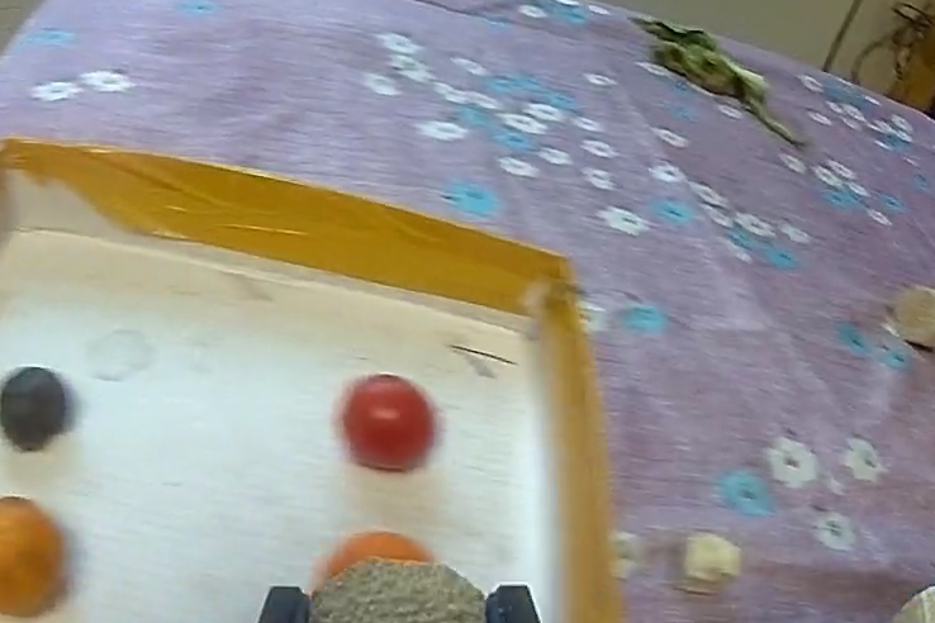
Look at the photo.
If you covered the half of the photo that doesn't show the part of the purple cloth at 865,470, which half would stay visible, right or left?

right

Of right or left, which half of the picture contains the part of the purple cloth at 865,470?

right

